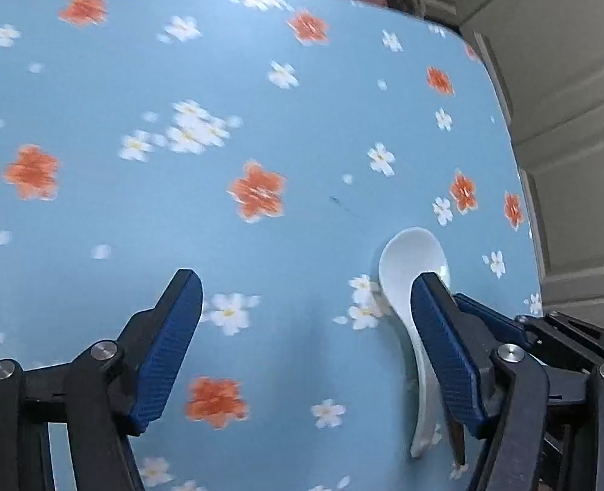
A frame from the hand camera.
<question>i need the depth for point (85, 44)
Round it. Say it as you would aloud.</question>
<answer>sixteen centimetres</answer>
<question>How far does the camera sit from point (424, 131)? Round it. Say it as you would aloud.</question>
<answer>twenty-four centimetres</answer>
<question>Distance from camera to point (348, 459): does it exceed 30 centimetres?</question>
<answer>no</answer>
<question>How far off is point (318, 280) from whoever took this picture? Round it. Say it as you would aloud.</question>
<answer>twenty centimetres</answer>
